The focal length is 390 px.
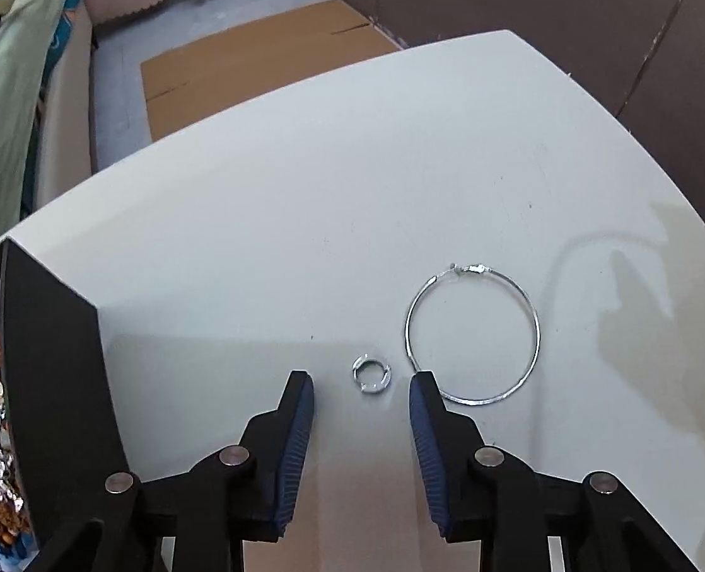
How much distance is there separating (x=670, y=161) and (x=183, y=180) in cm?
62.0

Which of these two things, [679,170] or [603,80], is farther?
[603,80]

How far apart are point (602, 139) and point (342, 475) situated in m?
0.214

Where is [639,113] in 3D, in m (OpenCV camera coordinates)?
(0.434, -0.261, 0.426)

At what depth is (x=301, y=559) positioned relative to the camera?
0.105 metres

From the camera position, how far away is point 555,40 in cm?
49.7

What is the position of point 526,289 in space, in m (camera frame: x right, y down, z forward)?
(0.068, 0.001, 0.143)

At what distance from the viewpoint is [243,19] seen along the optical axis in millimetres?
1008

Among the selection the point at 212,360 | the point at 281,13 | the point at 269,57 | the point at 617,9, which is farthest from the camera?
the point at 281,13

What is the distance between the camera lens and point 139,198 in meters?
0.164

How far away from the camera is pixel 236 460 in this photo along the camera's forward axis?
0.076 meters

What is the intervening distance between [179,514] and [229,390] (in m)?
0.071

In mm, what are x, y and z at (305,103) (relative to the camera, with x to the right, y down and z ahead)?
(-25, -95, 186)

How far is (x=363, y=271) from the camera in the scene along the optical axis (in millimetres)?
147

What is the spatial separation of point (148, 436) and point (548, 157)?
0.216m

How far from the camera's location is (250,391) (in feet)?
0.423

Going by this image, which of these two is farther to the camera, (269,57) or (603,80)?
(269,57)

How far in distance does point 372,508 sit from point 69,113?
82.6cm

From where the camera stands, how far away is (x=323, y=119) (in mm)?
180

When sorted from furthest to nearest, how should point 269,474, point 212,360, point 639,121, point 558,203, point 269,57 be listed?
point 269,57 > point 639,121 > point 558,203 > point 212,360 > point 269,474

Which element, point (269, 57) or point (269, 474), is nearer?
point (269, 474)

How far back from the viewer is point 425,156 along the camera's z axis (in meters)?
0.170

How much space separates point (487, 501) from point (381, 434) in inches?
2.32
